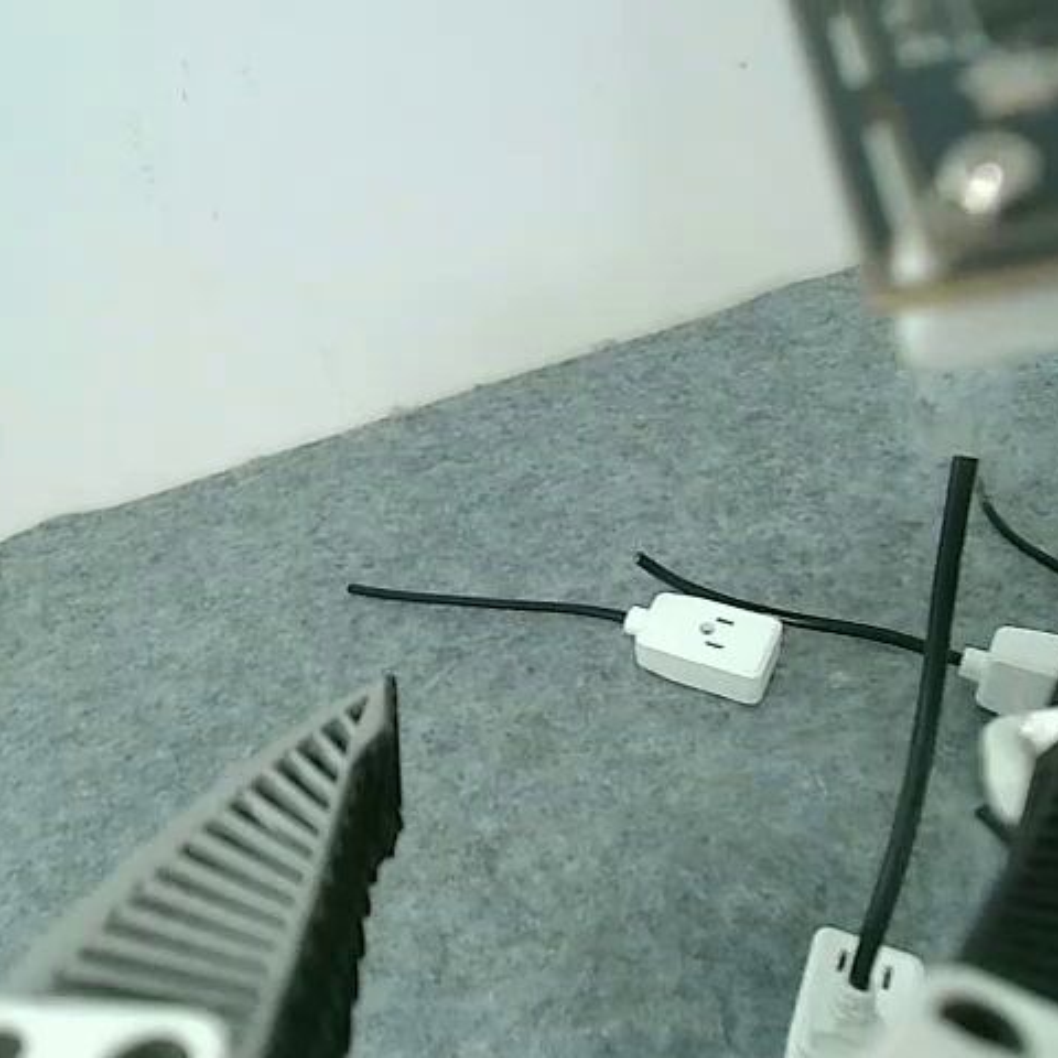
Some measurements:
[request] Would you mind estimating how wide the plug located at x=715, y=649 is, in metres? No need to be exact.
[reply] The estimated width of the plug located at x=715, y=649 is 0.03 metres.
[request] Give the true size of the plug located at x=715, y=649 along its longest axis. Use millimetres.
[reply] From one end to the other, the plug located at x=715, y=649 is roughly 58 millimetres.
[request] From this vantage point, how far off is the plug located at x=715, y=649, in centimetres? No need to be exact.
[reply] The plug located at x=715, y=649 has a depth from the camera of 37 centimetres.
